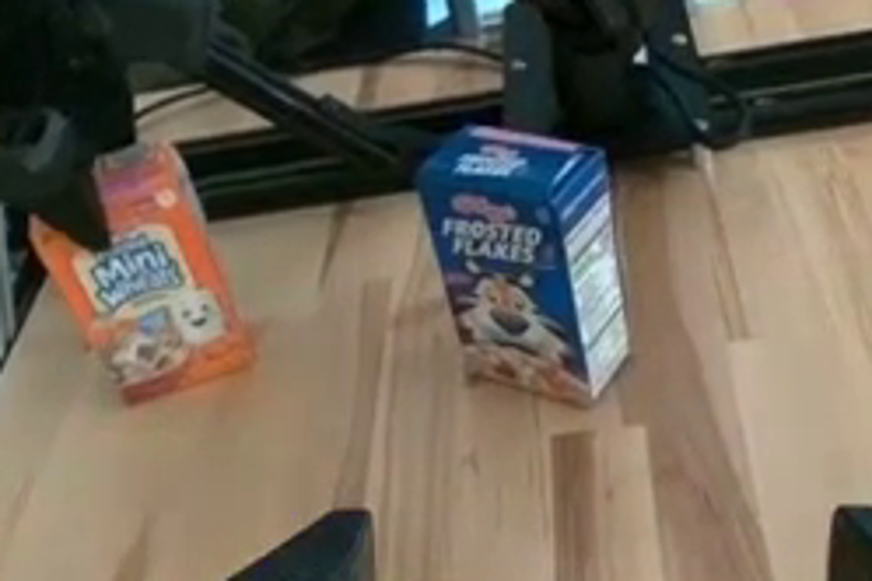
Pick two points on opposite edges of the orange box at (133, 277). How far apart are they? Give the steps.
Physical span ≈ 7.5 cm
Edge pixels: (67, 303), (211, 248)
Span in the image = √((211 − 67)² + (303 − 248)²) = 154 px
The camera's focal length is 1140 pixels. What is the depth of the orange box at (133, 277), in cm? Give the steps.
Depth = focal length × physical span ÷ span in the image = 1140 × 7.5 ÷ 154 = 55.5 cm
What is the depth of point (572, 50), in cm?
66.3
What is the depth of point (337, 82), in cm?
83.4
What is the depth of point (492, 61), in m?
0.807
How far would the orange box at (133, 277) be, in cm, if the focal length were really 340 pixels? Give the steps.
Depth = focal length × physical span ÷ span in the image = 340 × 7.5 ÷ 154 = 16.6 cm
